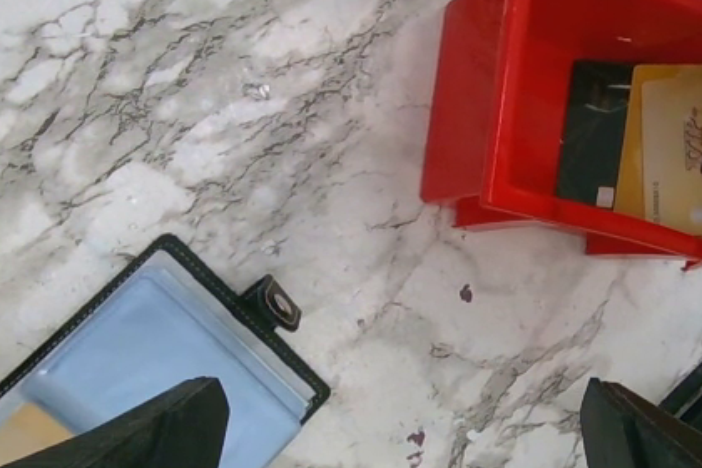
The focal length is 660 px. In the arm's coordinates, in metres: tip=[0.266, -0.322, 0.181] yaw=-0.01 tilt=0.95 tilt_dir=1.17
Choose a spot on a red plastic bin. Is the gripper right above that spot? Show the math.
Red plastic bin: pixel (569, 0)
Going straight down, the gripper lands at: (248, 348)
Error right in the picture ≈ 0.137 m
Error up in the picture ≈ 0.160 m
Picture right, in the arm's axes = (cos(yaw), sin(yaw)) = (cos(-0.01), sin(-0.01)) = (1.000, -0.010)
Picture up, in the arm's axes = (-sin(yaw), cos(yaw)) = (0.010, 1.000)
Move = error right * picture right + error up * picture up = 0.137 * (1.000, -0.010) + 0.160 * (0.010, 1.000) = (0.139, 0.159) m
Goal = tip + move = (0.266, -0.322) + (0.139, 0.159) = (0.405, -0.163) m
Length of the move = sqrt(0.139^2 + 0.159^2) = 0.211 m
Lined up (within 0.02 m)? 0.211 >= 0.02, so no
